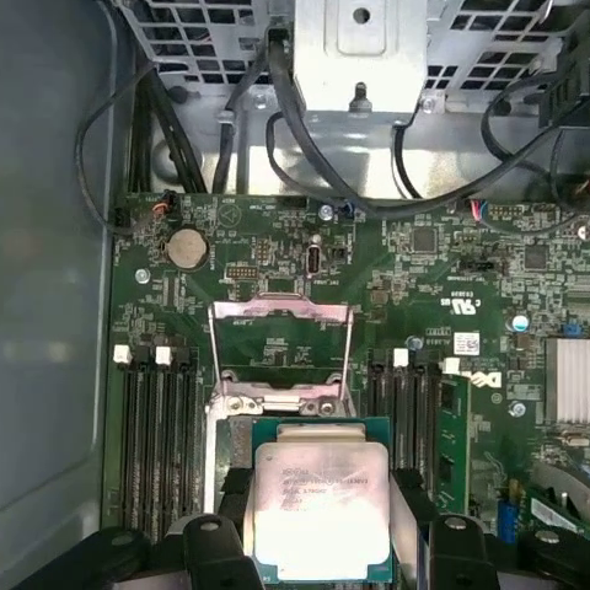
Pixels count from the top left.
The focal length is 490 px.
> For grasp planning: is the width of the coin battery less than 5 centimetres? Answer yes or no.
yes
> To bring the cpu cover near (x=279, y=330) to the coin battery, is the motion to the right or to the left in the image?
left
> So in this shot, is the green circuit board near (x=497, y=295) right or left of the coin battery?
right
